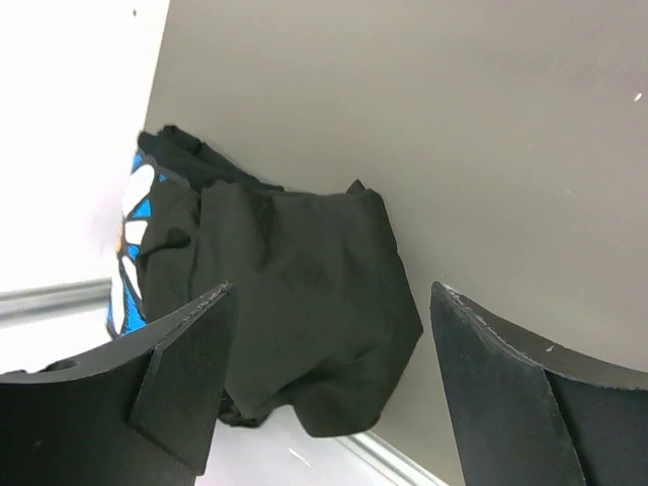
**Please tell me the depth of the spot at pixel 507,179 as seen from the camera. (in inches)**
~11.0 inches

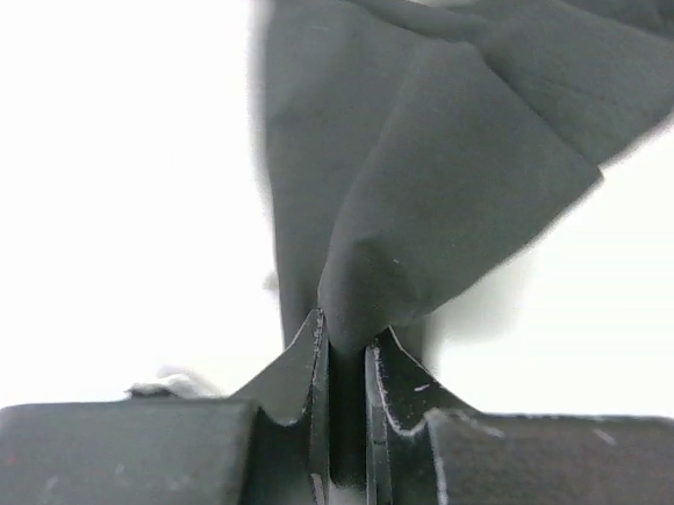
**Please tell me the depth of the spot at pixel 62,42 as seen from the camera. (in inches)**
~14.3 inches

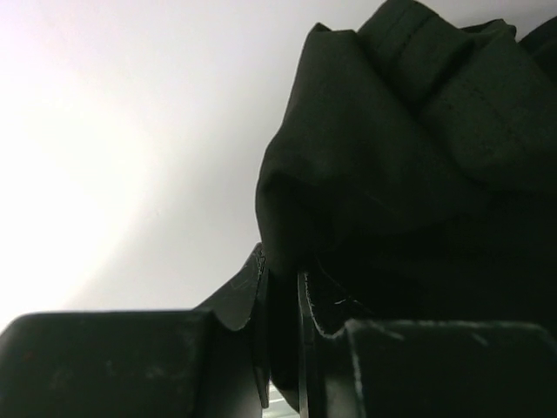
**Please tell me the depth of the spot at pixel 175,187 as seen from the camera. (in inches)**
~9.8 inches

